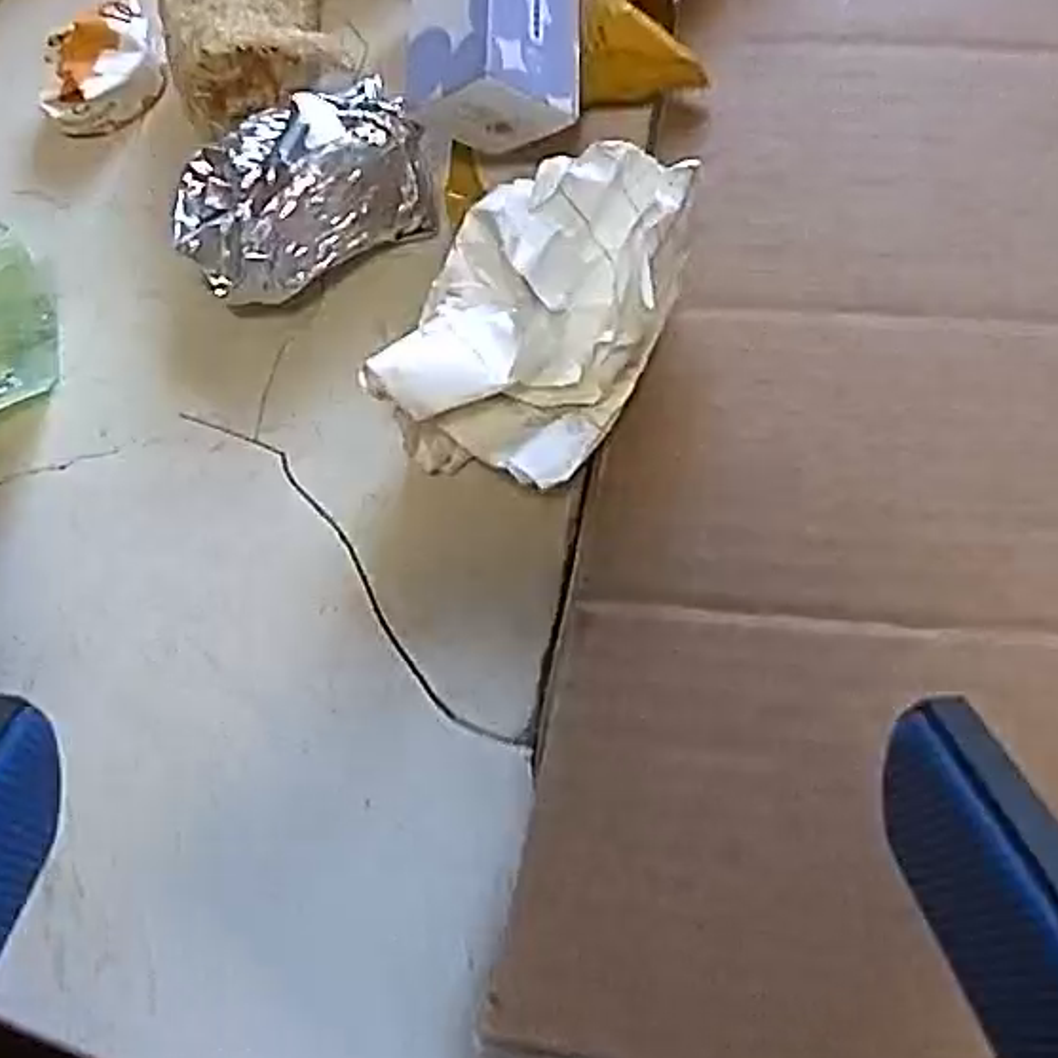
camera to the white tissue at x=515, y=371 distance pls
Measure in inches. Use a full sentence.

Measured from the camera, the white tissue at x=515, y=371 is 10.5 in away.

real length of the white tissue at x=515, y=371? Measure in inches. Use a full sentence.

Based on the photo, the length of the white tissue at x=515, y=371 is estimated at 3.7 in.

